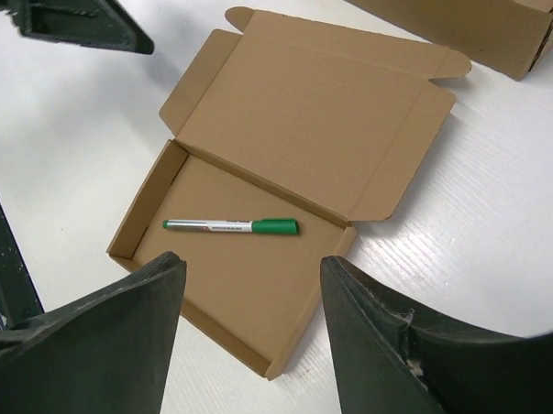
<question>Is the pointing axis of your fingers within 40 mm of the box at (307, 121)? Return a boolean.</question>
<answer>false</answer>
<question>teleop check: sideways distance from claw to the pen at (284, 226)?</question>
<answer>25 mm to the right</answer>
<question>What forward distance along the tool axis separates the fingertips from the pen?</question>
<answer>roughly 109 mm</answer>
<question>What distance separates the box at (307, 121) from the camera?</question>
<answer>roughly 304 mm</answer>
